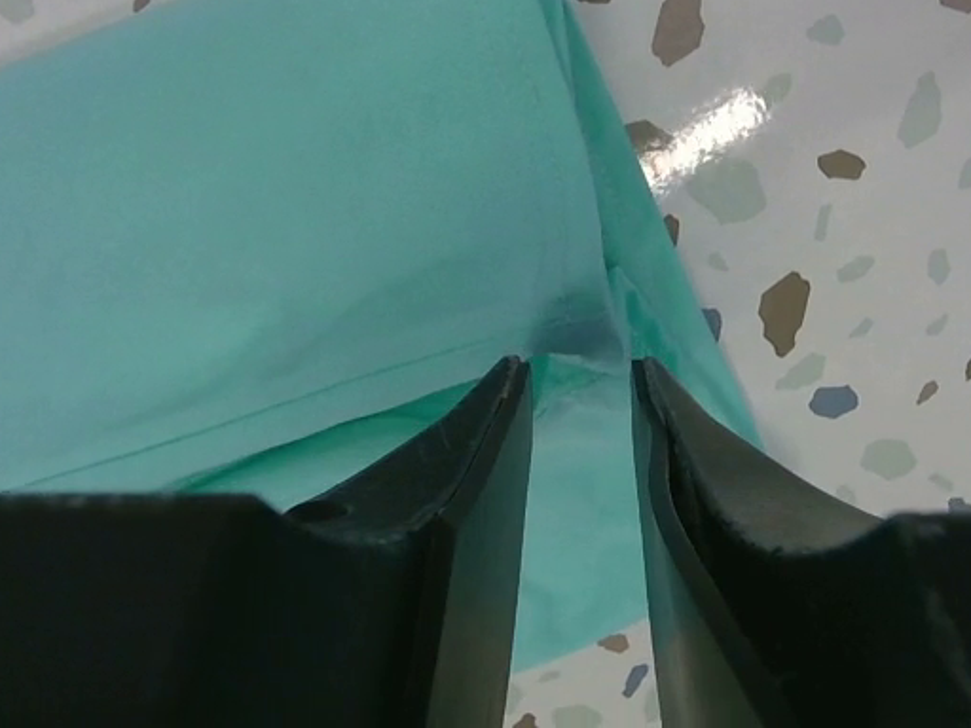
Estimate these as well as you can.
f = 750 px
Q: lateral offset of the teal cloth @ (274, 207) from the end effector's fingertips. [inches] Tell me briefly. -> The left/right gap between the gripper fingers and the teal cloth @ (274, 207) measures 3.1 in left.
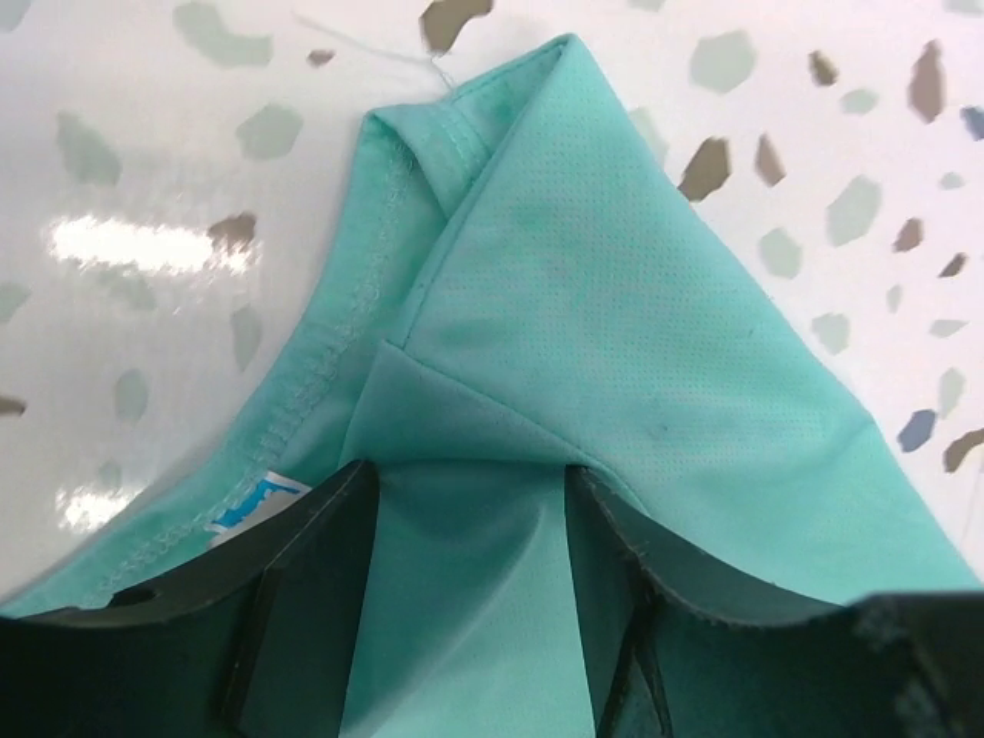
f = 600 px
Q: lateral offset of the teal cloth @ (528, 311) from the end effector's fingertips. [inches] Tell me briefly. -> The left/right gap between the gripper fingers and the teal cloth @ (528, 311) measures 0.6 in right.
